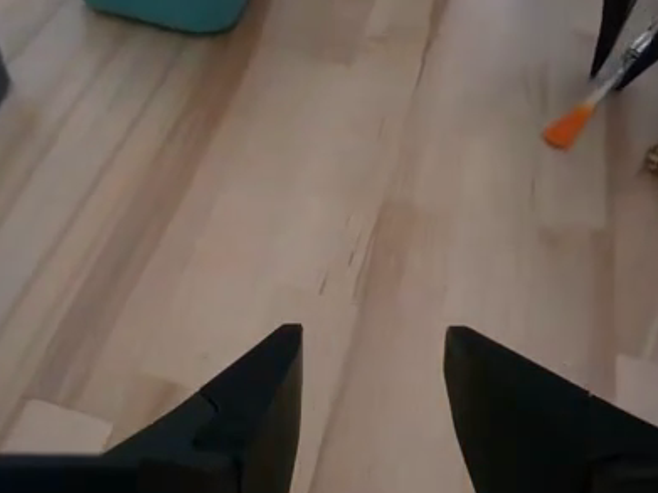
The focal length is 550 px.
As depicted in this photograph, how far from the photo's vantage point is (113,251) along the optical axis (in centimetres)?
28.9

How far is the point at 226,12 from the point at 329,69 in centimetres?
7.8

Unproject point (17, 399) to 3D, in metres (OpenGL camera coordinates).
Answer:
(-0.142, -0.070, -0.245)

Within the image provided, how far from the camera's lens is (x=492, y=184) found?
33.9cm

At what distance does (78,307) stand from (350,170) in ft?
0.558

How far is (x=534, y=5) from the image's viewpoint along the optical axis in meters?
0.440

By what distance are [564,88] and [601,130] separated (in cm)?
4.2

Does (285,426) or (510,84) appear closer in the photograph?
(285,426)

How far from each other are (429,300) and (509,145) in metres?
0.131

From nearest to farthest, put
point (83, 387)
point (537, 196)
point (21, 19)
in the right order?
1. point (83, 387)
2. point (537, 196)
3. point (21, 19)

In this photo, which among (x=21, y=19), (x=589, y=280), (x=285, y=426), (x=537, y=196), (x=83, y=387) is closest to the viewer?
(x=285, y=426)

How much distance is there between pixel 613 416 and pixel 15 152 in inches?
13.36

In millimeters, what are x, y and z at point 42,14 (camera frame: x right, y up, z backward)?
(-198, 160, -379)

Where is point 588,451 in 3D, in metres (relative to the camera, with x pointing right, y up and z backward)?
(0.029, -0.023, -0.059)

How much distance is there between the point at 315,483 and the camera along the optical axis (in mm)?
239

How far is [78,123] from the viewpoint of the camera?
0.332 metres

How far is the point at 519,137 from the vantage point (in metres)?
0.362

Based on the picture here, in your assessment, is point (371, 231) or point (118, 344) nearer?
point (118, 344)

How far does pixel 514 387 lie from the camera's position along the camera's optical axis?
0.250ft

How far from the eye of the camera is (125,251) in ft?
0.950

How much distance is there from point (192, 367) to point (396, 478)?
108 millimetres

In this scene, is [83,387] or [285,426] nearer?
[285,426]

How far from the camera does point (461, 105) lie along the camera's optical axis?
0.372 m
